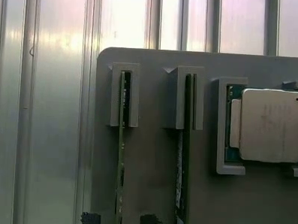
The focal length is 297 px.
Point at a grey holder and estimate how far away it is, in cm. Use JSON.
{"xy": [152, 178], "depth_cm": 18.2}
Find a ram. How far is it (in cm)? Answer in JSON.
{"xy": [122, 147], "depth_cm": 16.4}
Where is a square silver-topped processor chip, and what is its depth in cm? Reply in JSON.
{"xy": [272, 125], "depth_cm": 17.3}
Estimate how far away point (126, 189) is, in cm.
18.2
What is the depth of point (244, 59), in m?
0.189
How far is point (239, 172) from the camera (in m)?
0.174
